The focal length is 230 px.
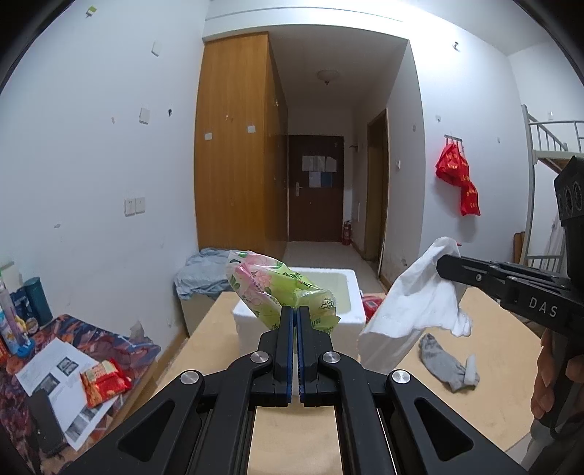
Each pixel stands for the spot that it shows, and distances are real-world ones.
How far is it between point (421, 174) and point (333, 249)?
7.836 feet

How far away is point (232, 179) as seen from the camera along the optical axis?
1.642m

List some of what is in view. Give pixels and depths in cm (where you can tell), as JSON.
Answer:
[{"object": "green floral bag", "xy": [270, 288], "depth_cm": 13.2}, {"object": "worktop", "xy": [485, 394]}, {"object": "ceiling lamp", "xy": [327, 76], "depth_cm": 217.0}, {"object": "foam box", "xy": [350, 292], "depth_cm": 33.6}]

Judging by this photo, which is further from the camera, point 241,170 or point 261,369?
point 241,170

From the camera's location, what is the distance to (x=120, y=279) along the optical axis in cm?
87.1

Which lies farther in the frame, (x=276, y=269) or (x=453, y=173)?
(x=453, y=173)

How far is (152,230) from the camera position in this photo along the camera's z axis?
45.13 inches

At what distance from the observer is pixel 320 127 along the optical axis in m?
3.722

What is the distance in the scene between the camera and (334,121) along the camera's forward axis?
3.657 metres

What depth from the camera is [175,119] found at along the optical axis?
1.208m

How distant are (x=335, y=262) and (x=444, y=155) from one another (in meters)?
2.121

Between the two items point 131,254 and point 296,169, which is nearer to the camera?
point 131,254

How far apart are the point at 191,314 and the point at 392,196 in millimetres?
2187

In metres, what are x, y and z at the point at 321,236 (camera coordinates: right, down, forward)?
(0.531, -0.345, 4.310)

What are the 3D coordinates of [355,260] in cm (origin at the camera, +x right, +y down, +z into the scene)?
(92.3, 8.6, 325.2)

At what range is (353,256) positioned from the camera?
11.368 ft

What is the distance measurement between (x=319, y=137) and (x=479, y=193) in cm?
308.5

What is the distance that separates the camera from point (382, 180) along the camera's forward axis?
2.757 meters
